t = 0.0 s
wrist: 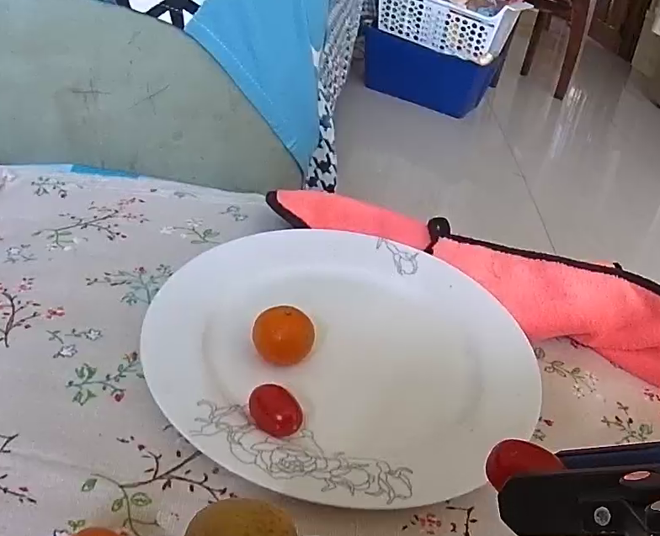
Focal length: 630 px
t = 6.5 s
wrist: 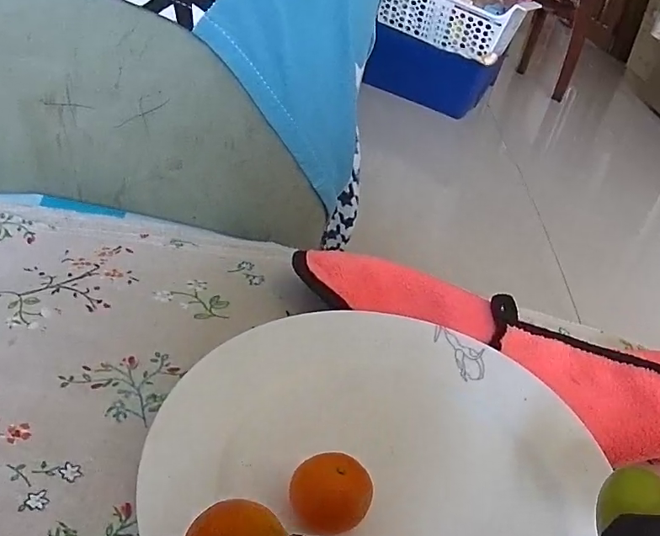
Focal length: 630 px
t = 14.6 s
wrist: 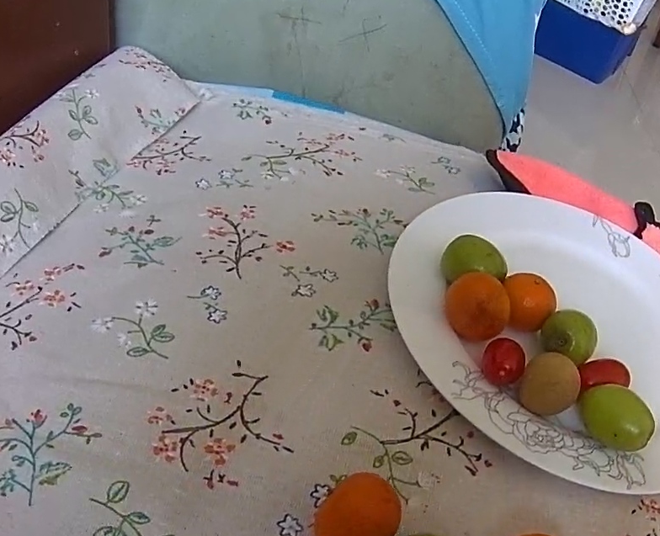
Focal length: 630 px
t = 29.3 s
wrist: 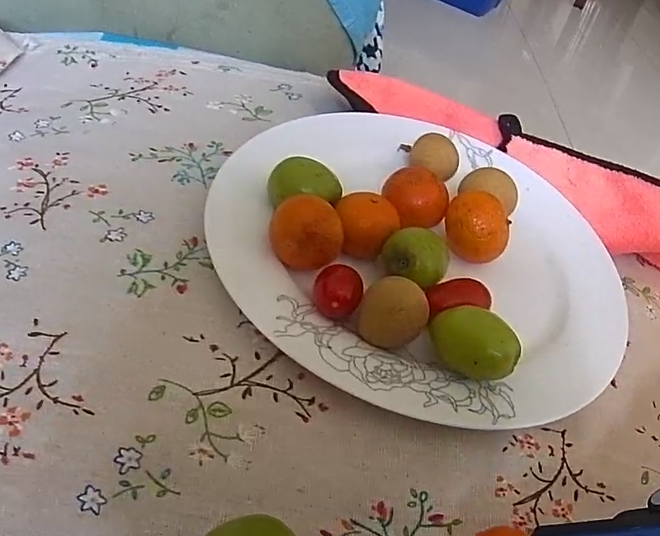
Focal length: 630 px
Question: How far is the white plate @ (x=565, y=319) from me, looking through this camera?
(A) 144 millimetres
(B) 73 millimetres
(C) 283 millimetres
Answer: C

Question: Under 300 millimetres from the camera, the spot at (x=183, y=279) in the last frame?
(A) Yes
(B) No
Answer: A

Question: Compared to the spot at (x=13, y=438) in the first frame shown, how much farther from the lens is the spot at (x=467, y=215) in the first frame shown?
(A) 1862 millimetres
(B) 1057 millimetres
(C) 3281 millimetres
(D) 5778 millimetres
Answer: B

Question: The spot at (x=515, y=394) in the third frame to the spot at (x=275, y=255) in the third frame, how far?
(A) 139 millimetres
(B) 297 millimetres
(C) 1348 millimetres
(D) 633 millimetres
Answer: A

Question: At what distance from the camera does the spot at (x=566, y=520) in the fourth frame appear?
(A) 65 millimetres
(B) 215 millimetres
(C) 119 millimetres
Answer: B

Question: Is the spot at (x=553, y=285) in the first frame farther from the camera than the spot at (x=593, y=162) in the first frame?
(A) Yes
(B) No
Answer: B

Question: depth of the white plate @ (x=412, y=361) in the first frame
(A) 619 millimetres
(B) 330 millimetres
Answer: B

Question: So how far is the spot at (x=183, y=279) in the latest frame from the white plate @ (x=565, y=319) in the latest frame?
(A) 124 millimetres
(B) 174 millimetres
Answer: B

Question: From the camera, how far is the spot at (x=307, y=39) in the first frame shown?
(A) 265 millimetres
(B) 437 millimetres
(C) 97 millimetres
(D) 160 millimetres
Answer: B

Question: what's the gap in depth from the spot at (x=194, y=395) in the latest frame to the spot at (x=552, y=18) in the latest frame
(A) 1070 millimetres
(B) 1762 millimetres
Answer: B

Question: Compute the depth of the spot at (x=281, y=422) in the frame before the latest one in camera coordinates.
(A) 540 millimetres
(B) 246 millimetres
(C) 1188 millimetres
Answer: B

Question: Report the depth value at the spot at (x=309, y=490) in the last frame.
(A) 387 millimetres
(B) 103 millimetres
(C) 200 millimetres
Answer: C

